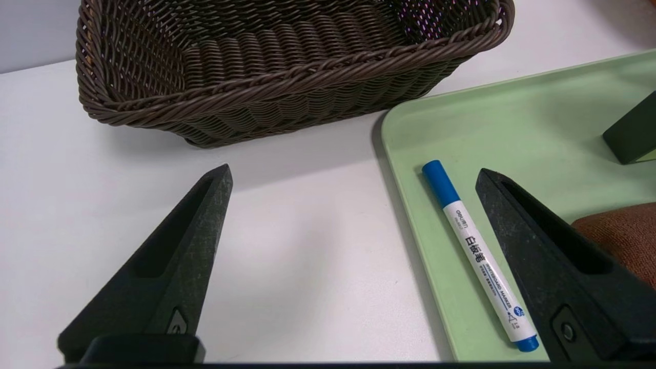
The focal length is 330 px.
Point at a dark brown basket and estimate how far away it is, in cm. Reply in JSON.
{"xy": [224, 72], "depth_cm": 32.7}
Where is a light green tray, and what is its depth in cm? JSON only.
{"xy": [520, 127], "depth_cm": 29.2}
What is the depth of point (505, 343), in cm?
21.9
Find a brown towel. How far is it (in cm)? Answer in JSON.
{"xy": [620, 229], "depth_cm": 20.5}
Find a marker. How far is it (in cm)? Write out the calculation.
Position in the image: (515, 323)
Endpoints: (427, 164), (531, 351)
Apparent span = √((531 - 427)² + (351 - 164)²) = 214 px
Real span ≈ 14.4 cm
Distance = focal length · real span / apparent span = 330 · 14.4 / 214 = 22.2 cm
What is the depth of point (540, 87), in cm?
31.0
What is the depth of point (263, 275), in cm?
25.4
